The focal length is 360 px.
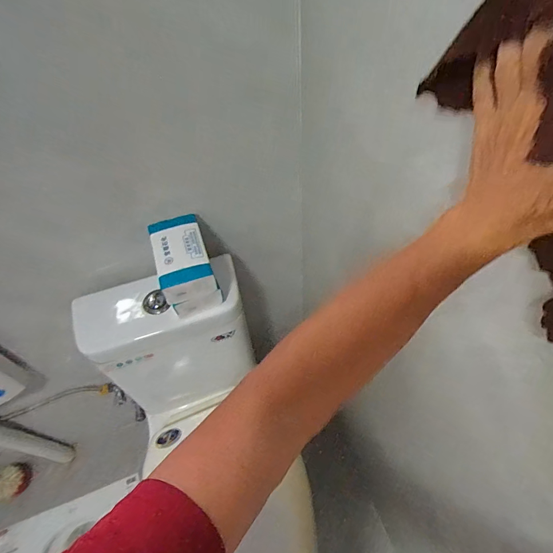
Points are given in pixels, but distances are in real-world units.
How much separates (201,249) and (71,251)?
0.280 meters

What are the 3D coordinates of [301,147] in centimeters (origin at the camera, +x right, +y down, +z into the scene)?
(5.1, -25.7, 72.7)

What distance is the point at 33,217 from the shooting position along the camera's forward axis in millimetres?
561

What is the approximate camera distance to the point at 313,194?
32.01 inches

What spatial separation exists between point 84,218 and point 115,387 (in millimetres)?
622

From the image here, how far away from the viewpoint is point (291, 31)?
56.7 cm

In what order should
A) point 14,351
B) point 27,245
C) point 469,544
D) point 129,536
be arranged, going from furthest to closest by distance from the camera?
point 469,544
point 14,351
point 27,245
point 129,536

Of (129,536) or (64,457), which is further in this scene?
(64,457)

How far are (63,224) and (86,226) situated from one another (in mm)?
46

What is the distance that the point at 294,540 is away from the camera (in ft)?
2.501

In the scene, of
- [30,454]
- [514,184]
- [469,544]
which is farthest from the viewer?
[30,454]

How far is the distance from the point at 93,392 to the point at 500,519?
1216 mm

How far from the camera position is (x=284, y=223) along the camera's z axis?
0.843 m

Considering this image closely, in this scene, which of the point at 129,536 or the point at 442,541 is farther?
the point at 442,541

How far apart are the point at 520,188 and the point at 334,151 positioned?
57.5 centimetres

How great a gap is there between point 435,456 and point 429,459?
1.17 inches

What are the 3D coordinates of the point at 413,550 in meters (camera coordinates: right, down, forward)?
(0.401, 0.806, 1.066)

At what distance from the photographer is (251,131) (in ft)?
2.197

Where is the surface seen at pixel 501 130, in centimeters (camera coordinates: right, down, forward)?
(14.9, -9.6, 24.0)

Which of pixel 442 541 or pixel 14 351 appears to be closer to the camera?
pixel 14 351

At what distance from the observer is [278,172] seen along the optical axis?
2.474 ft

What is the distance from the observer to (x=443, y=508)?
3.547ft

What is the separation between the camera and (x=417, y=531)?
1090mm
